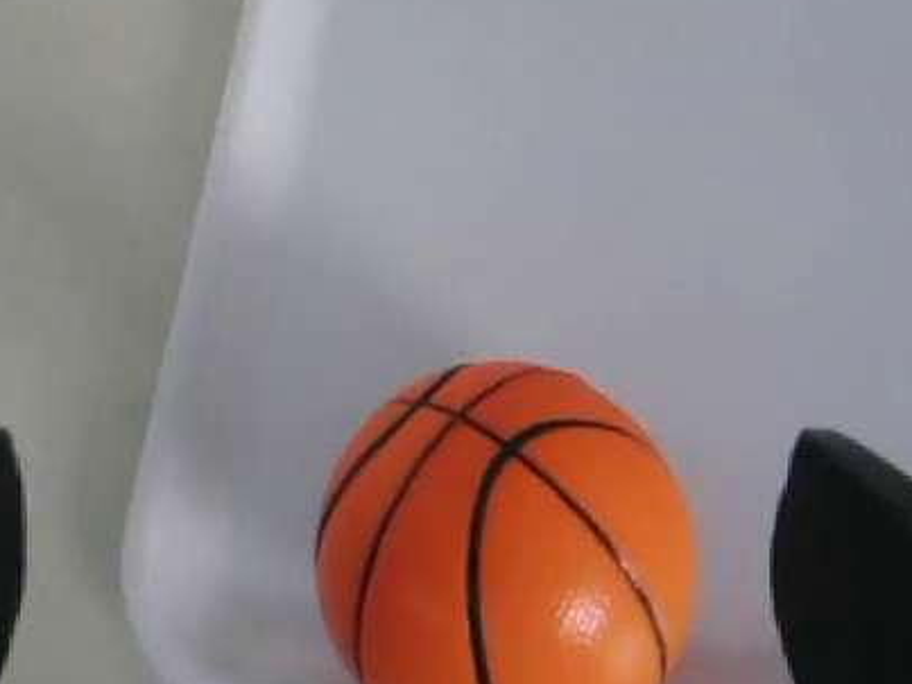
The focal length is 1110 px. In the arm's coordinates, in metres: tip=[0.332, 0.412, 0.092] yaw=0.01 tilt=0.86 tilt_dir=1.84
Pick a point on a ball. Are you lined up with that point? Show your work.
Ball: at (505, 560)
Where the gripper would land if lowered vertically: (466, 559)
Offset right in the image ~ 0.005 m
Offset up in the image ~ 0.000 m
Image right, in the arm's axes = (cos(yaw), sin(yaw)) = (cos(0.01), sin(0.01)) = (1.000, 0.010)
Image up, in the arm's axes = (-sin(yaw), cos(yaw)) = (-0.010, 1.000)
Move = offset right * image right + offset up * image up = 0.005 * (1.000, 0.010) + 0.000 * (-0.010, 1.000) = (0.005, 0.000) m
Target = tip + move = (0.332, 0.412) + (0.005, 0.000) = (0.337, 0.412) m
Length of the move = sqrt(0.005**2 + 0.000**2) = 0.005 m
Lined up (within 0.02 m)? 0.005 < 0.02, so yes
